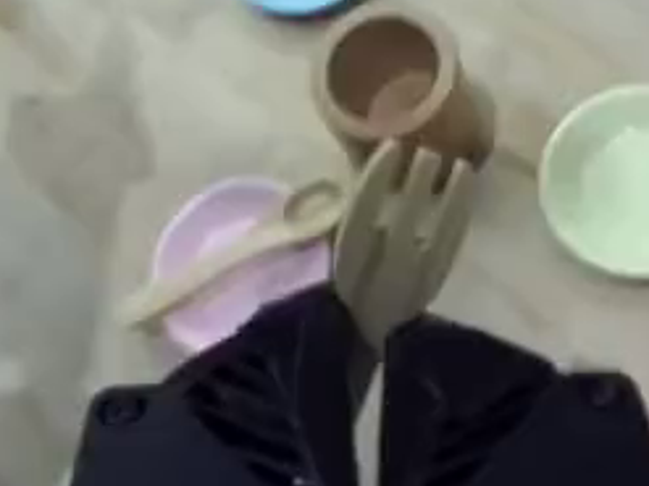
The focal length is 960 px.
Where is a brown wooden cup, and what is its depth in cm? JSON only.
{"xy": [390, 88], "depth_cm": 39.7}
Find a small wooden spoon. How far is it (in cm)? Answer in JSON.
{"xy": [313, 208], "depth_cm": 39.8}
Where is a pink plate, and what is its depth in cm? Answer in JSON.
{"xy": [237, 203], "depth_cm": 41.6}
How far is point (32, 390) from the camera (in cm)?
41.7
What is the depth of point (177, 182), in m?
0.434
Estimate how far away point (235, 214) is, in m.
0.417
